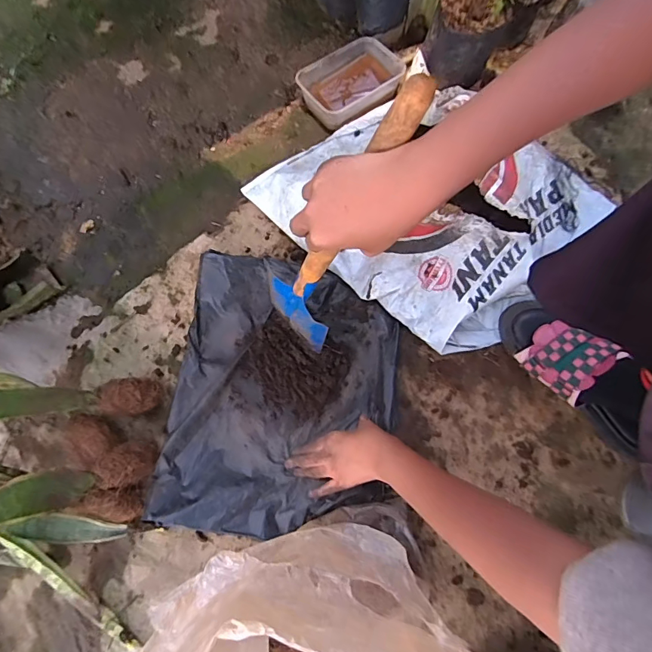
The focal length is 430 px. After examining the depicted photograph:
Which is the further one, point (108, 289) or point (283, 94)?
point (283, 94)

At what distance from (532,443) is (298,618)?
0.432 m

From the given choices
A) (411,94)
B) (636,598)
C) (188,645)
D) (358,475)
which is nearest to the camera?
(636,598)

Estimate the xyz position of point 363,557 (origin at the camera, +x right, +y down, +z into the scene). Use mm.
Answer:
(35, 218, 408)

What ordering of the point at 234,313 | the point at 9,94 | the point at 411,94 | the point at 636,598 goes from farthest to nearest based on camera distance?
the point at 9,94 > the point at 234,313 > the point at 411,94 > the point at 636,598

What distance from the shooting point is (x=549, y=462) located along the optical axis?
0.614 m

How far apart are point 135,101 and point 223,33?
22.9 centimetres

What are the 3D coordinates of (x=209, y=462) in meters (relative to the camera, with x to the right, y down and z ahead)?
(-0.164, 0.193, 0.613)

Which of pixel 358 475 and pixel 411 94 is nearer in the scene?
pixel 411 94

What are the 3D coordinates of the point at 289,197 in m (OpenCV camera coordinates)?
(-0.058, -0.205, 0.696)

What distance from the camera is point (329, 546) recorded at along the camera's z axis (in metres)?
0.406

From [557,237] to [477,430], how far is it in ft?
1.016

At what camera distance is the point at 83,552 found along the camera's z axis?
610 mm

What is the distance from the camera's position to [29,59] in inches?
34.37

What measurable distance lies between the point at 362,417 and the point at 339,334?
0.129m

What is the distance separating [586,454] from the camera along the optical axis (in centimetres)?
61.6

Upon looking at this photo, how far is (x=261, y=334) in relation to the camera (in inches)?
26.05

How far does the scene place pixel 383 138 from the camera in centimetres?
32.9

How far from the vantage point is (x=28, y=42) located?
0.890m

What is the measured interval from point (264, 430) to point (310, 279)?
0.276 meters

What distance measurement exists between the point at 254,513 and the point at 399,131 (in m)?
0.507

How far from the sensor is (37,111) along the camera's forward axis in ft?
2.749

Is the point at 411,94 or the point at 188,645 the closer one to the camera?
the point at 411,94
